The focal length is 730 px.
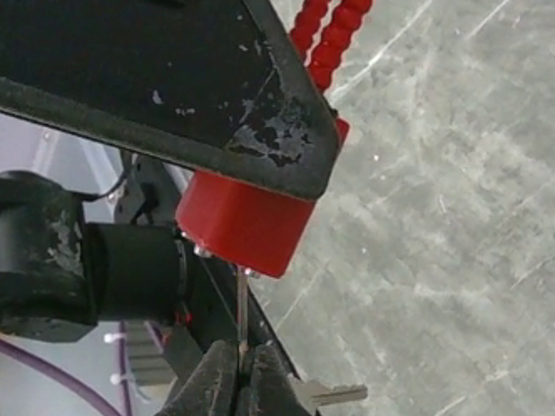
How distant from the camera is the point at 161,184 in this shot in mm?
504

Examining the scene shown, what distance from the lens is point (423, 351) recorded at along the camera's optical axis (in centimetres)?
31.8

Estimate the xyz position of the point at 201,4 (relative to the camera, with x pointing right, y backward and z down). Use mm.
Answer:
(-12, -113, -31)

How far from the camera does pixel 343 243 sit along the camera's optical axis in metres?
0.36

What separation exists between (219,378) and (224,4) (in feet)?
0.19

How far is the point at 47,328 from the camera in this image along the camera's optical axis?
40.5cm

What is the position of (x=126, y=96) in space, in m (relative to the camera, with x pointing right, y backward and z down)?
(-0.023, -0.110, -0.017)

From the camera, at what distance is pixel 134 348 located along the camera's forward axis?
20.88 inches

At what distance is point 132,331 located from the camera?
0.53 meters

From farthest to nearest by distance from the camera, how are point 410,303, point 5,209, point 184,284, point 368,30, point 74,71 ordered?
point 184,284, point 5,209, point 368,30, point 410,303, point 74,71

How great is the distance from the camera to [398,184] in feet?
1.11

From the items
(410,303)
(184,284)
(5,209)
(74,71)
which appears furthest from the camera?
(184,284)

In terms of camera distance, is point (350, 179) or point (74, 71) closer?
point (74, 71)

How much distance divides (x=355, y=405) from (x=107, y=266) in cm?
17.3

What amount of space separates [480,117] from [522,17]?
42 millimetres

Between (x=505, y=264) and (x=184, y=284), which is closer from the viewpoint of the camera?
(x=505, y=264)

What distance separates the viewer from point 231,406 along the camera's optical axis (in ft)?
0.34

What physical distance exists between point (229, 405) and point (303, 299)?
0.28 metres

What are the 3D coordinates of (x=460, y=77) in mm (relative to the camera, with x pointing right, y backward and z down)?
(78, -315, -55)

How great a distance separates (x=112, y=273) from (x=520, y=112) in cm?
25.2

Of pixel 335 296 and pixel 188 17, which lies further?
pixel 335 296

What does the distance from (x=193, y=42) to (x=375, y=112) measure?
0.25m

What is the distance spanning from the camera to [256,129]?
0.381 feet
